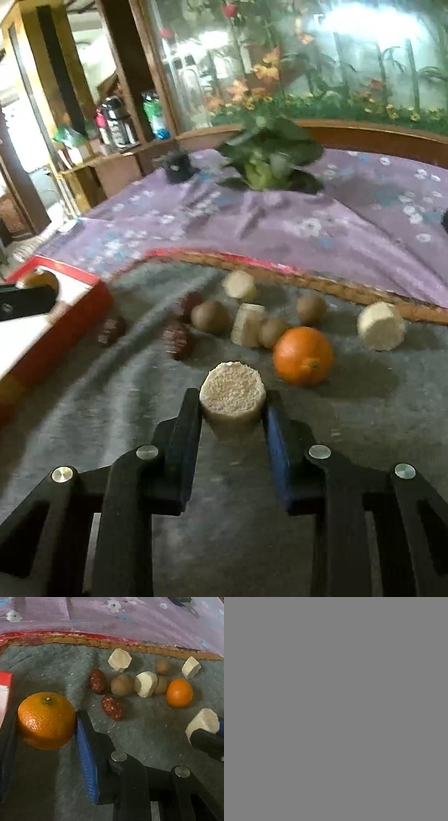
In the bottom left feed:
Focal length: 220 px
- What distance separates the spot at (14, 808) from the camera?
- roughly 15.1 centimeters
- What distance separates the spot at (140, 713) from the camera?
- roughly 24.3 centimeters
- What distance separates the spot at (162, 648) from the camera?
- roughly 30.3 centimeters
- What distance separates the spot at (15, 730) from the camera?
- roughly 9.6 centimeters
